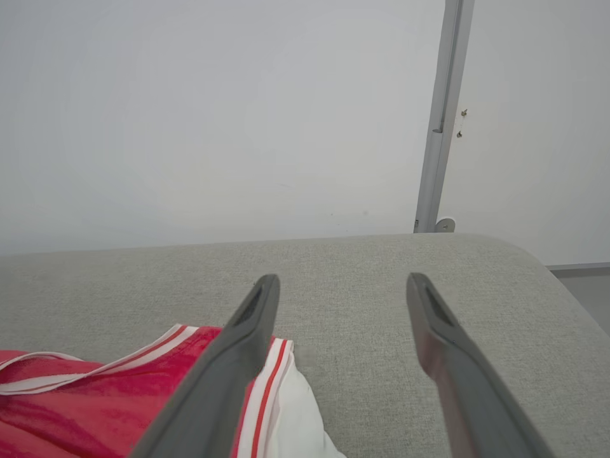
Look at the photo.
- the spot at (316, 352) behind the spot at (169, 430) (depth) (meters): 0.225
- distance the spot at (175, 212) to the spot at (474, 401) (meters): 0.609
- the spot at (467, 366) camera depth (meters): 0.068
